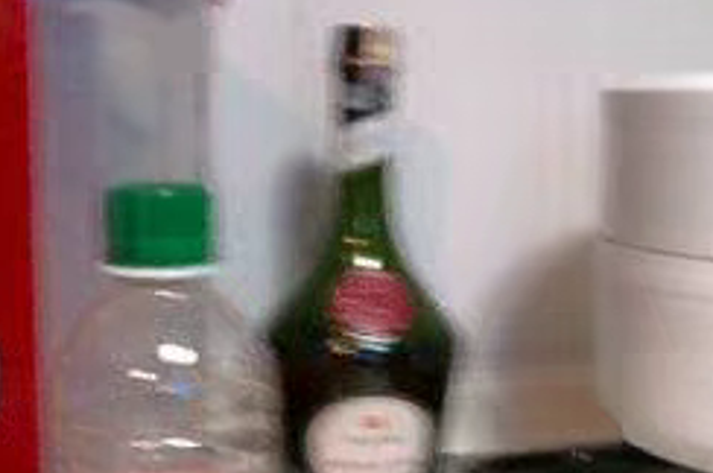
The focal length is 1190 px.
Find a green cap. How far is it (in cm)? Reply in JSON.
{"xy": [153, 226], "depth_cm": 28.7}
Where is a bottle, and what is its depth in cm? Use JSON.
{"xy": [360, 343], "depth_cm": 55.5}
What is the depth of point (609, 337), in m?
0.545
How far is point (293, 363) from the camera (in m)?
0.569
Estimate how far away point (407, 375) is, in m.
0.555
